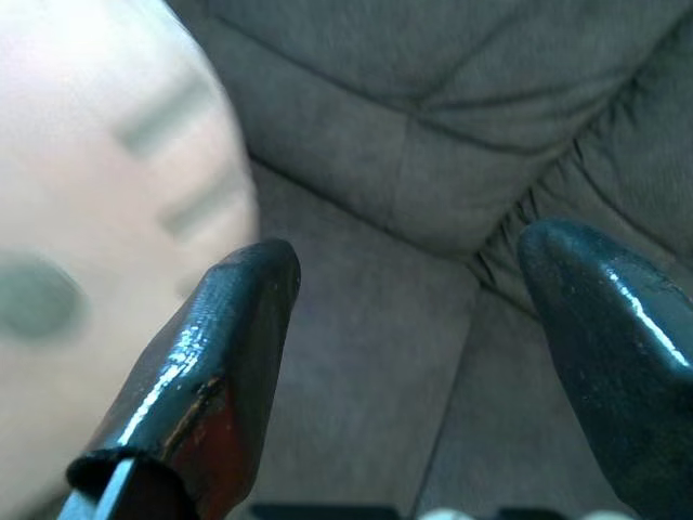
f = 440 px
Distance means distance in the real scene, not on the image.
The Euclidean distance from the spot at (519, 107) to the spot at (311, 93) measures 191 mm.
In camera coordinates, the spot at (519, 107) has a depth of 388 mm.
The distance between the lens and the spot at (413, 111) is 409 mm.
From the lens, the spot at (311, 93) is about 415 mm away.
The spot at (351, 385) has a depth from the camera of 371 mm.
